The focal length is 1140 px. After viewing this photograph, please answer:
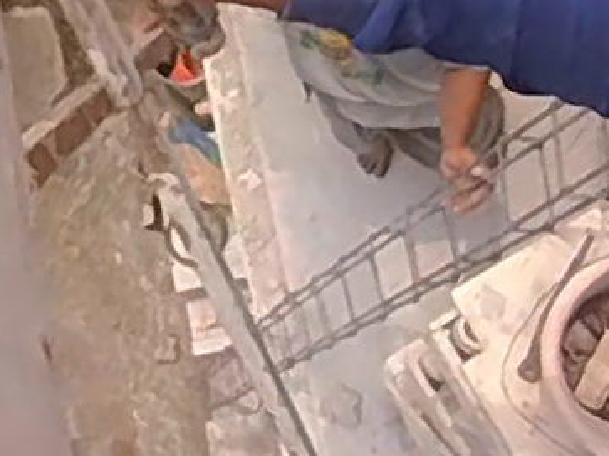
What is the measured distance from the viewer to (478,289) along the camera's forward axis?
5.049 feet

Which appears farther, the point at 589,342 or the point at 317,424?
the point at 317,424

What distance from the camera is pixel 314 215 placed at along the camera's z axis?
2.77 m

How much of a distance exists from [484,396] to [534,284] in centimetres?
16.6

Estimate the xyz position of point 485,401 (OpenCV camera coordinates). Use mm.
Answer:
(242, 232, 1510)

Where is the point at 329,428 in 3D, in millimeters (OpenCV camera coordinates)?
(59, 459, 2626)

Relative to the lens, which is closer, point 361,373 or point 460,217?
point 460,217

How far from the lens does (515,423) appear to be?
1480 millimetres

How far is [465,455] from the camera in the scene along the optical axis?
72.07 inches

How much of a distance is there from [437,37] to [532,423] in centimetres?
112.9

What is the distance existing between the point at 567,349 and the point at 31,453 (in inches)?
43.97

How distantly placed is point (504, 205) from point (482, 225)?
0.05 meters

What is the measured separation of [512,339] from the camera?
1.52 metres

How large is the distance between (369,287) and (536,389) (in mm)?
790

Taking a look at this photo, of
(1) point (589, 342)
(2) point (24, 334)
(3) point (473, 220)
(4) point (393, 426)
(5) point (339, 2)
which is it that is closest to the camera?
(5) point (339, 2)

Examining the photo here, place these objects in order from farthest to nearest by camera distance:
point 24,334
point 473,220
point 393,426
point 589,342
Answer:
point 393,426 → point 473,220 → point 589,342 → point 24,334

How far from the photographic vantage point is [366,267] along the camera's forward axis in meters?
2.21

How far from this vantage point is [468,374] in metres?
1.52

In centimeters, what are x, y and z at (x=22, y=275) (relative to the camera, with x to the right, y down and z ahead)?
(-11.4, 1.9, 47.4)

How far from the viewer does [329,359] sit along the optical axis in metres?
2.66

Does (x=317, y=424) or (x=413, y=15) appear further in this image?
(x=317, y=424)

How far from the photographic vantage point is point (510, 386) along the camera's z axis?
149.8 cm

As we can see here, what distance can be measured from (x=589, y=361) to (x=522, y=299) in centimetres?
13.2
